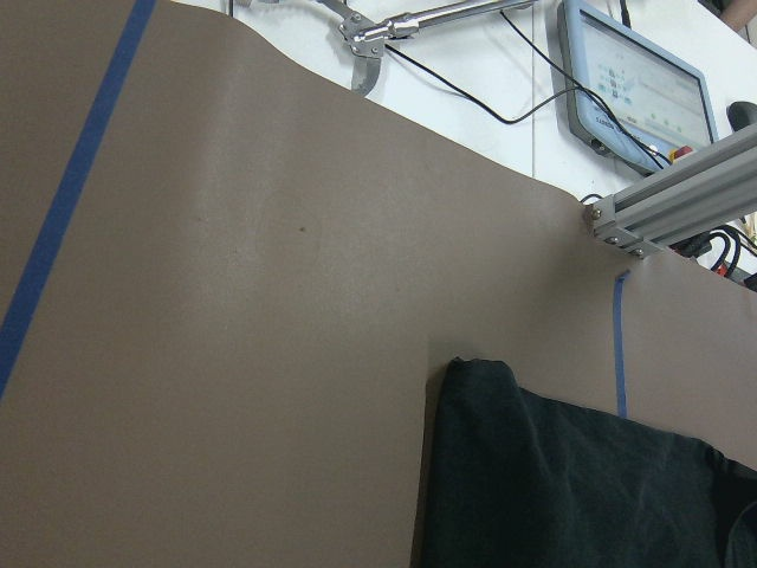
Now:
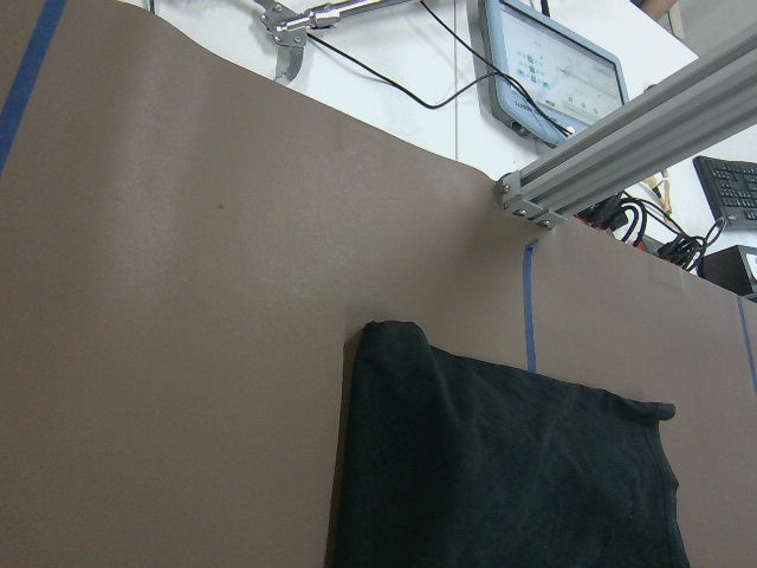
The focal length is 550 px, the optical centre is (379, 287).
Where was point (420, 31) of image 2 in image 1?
[497, 42]
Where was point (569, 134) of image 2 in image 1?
[653, 153]
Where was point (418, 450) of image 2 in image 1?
[505, 505]
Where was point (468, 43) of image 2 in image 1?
[547, 55]
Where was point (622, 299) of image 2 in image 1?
[717, 338]
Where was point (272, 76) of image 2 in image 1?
[350, 88]
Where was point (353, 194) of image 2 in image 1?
[438, 217]
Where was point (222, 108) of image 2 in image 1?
[307, 123]
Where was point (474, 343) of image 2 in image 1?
[562, 384]
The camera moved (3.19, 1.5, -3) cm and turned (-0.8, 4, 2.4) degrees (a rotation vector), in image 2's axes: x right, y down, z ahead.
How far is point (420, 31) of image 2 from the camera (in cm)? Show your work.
Match in image 1: (497, 42)
Lens distortion: small
Corrected for the turn = (497, 42) rotated by (0.8, -4, -2.4) degrees = (448, 32)
Parallax in x = 448 - 420 = 28 px
Pixels from centre = 448 - 379 = 69 px
Depth = (focal length * move right - pixels from centre * move ahead) / parallax = (550 * 3.19 - 69 * (-3)) / 28 = (1754.5 - (-207)) / 28 = 1961.5 / 28 = 70.1 cm
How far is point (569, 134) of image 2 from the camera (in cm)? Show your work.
Match in image 1: (653, 153)
Lens distortion: small
Corrected for the turn = (653, 153) rotated by (0.8, -4, -2.4) degrees = (602, 139)
Parallax in x = 602 - 569 = 33 px
Pixels from centre = 602 - 379 = 223 px
Depth = (focal length * move right - pixels from centre * move ahead) / parallax = (550 * 3.19 - 223 * (-3)) / 33 = (1754.5 - (-669)) / 33 = 2423.5 / 33 = 73.4 cm
